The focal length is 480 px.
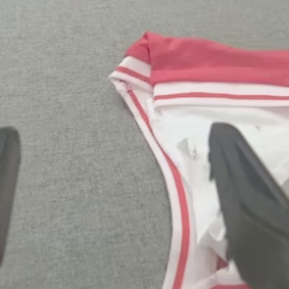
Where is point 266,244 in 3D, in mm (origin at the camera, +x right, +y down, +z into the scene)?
(20, 16, 82)

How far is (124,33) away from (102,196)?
0.145 metres

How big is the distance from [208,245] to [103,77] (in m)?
0.132

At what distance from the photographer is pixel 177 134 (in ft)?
0.850

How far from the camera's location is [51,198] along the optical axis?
23.6 centimetres

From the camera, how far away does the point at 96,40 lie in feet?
1.080

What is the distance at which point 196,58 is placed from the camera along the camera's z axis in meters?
0.278

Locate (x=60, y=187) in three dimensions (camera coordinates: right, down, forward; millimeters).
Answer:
(-42, 21, 240)

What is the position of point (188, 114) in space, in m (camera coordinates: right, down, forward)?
(0.024, -0.016, 0.265)

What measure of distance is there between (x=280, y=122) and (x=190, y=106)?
0.156 feet

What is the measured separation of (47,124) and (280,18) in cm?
20.7

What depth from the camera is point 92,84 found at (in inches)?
11.62

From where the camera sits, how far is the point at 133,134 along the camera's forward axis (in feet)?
0.880

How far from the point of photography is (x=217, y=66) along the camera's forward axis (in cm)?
27.7

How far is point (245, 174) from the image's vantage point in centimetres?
9.2

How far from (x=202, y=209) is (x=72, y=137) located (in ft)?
0.270

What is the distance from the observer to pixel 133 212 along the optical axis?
0.236 meters

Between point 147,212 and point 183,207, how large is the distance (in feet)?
0.058
